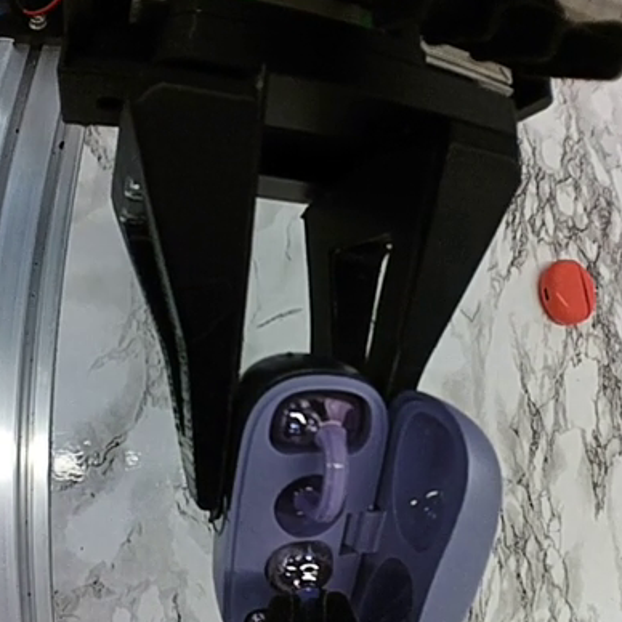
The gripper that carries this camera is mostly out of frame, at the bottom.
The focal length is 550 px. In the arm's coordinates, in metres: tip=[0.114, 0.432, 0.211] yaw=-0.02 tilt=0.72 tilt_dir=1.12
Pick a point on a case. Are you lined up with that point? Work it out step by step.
Case: at (444, 502)
Where the gripper would land, going straight down: (176, 503)
Offset right in the picture ~ 0.017 m
Offset up in the picture ~ 0.023 m
Picture right, in the arm's axes = (cos(yaw), sin(yaw)) = (cos(-0.02), sin(-0.02)) = (1.000, -0.020)
Picture up, in the arm's axes = (-sin(yaw), cos(yaw)) = (0.020, 1.000)
Move = offset right * picture right + offset up * picture up = 0.017 * (1.000, -0.020) + 0.023 * (0.020, 1.000) = (0.017, 0.023) m
Target = tip + move = (0.114, 0.432) + (0.017, 0.023) = (0.131, 0.455) m
Distance to move = sqrt(0.017**2 + 0.023**2) = 0.029 m
Lined up (within 0.02 m)? 0.029 >= 0.02, so no
